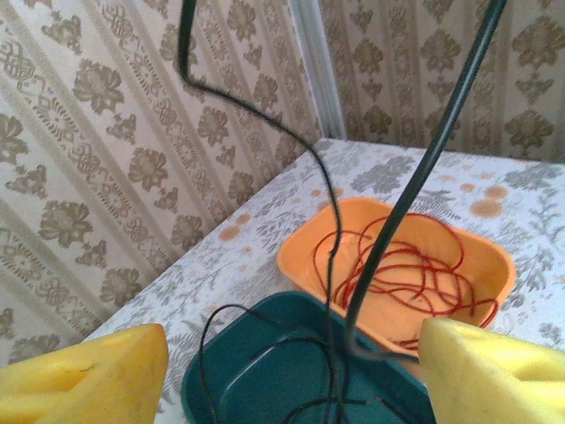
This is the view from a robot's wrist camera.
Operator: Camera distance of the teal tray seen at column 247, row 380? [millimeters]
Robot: 382 mm
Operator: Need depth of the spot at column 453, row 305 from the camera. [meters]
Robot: 0.373 m
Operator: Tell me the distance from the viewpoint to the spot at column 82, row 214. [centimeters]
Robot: 49.0 cm
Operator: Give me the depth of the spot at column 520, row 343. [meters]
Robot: 0.073 m
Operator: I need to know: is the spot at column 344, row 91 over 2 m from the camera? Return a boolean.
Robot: False
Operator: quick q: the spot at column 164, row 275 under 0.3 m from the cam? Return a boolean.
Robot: False
